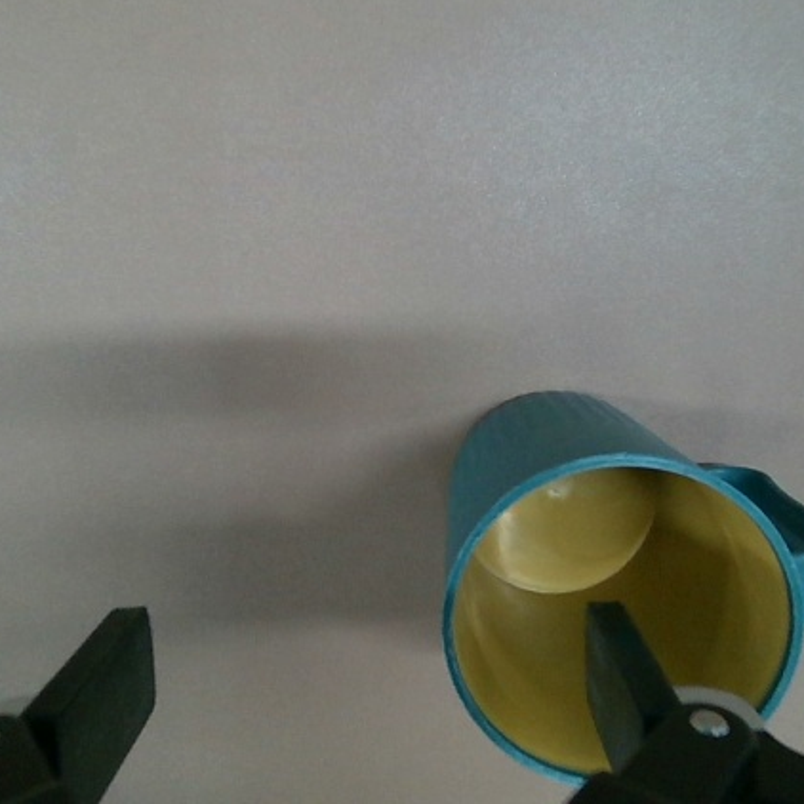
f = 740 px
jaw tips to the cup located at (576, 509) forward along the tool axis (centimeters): 9.1
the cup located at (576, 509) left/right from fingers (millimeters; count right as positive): 66
